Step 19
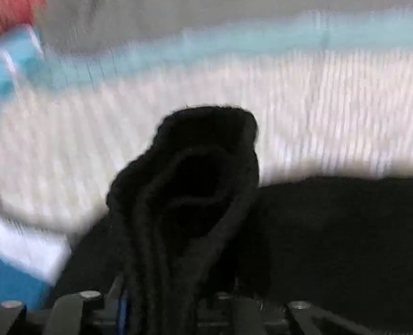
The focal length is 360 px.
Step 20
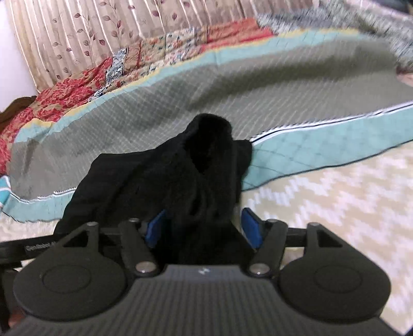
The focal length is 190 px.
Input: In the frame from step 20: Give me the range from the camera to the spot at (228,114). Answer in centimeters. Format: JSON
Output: {"answer_cm": 35.6}
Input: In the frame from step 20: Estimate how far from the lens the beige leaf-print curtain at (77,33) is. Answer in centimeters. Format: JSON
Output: {"answer_cm": 79.7}
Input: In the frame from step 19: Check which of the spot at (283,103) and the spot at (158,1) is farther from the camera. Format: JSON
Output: {"answer": "spot at (158,1)"}
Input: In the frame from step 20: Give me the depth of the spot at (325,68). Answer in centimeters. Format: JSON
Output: {"answer_cm": 33.3}
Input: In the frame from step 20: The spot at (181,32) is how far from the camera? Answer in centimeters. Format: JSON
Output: {"answer_cm": 69.2}
